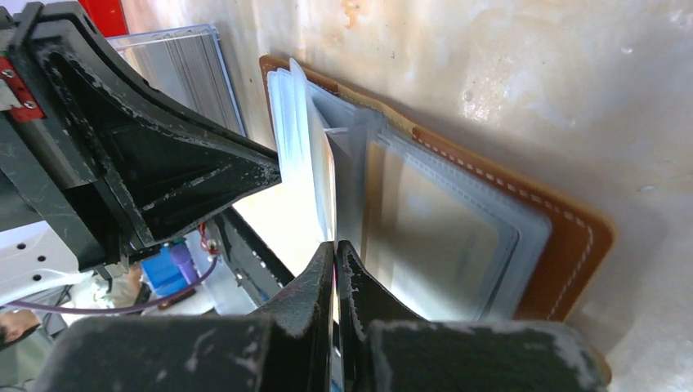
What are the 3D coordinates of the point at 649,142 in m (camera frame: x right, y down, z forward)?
(0.060, -0.011, 0.069)

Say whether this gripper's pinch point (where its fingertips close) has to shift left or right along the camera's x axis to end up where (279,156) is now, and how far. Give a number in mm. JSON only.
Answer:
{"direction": "left", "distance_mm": 31}

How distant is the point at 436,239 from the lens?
120mm

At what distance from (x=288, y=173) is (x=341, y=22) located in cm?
8.4

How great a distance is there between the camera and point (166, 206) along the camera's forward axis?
17.4 centimetres

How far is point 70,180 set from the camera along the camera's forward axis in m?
0.130

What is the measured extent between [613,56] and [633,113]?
12mm

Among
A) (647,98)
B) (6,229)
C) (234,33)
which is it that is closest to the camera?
(647,98)

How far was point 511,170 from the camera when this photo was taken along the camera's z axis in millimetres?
95

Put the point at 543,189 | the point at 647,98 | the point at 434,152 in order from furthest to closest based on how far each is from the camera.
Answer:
1. the point at 434,152
2. the point at 543,189
3. the point at 647,98

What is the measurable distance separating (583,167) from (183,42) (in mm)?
212

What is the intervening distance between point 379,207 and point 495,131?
5.6 cm

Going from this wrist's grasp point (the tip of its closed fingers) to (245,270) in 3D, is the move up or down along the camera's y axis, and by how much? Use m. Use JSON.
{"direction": "down", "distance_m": 0.065}

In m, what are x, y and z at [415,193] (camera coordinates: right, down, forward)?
(0.023, -0.002, 0.119)

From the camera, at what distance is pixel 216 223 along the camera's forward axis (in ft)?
1.387

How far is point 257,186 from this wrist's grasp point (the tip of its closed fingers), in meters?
0.076

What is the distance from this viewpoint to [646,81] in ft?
0.216

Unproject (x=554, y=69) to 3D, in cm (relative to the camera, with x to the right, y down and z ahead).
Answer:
(4.6, -2.9, 7.7)

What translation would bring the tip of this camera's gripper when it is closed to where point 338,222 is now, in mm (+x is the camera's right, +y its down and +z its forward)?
(1, -10, 3)

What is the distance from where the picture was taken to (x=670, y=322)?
7.9 centimetres

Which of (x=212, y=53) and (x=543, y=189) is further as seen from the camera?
(x=212, y=53)

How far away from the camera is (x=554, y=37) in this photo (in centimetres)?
7.5

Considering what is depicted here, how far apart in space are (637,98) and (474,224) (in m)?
0.049

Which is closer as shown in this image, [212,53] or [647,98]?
[647,98]

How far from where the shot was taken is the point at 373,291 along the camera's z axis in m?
0.091
